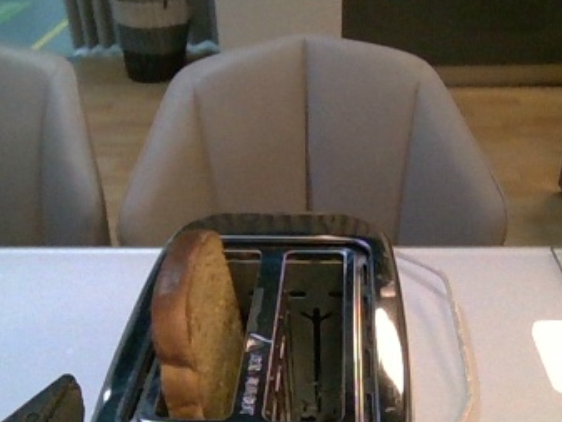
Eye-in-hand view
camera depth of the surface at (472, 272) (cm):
72.1
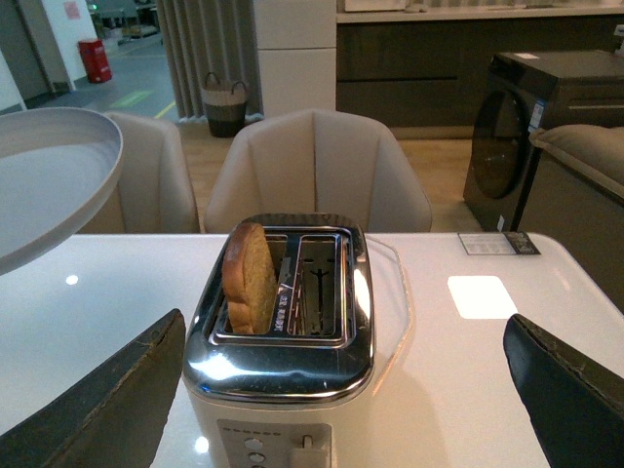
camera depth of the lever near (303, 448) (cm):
29.0
